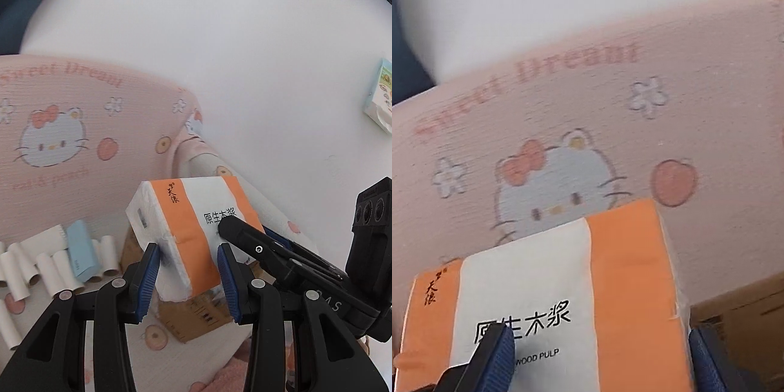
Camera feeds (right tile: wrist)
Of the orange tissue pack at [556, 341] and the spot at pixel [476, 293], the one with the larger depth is the spot at pixel [476, 293].
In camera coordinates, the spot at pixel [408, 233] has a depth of 49 centimetres.
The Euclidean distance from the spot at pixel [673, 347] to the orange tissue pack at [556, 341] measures 4 centimetres.
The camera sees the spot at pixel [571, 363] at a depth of 11 centimetres.
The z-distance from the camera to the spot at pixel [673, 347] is 11 centimetres.
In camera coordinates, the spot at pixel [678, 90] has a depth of 54 centimetres.
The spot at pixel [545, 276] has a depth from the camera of 13 centimetres.
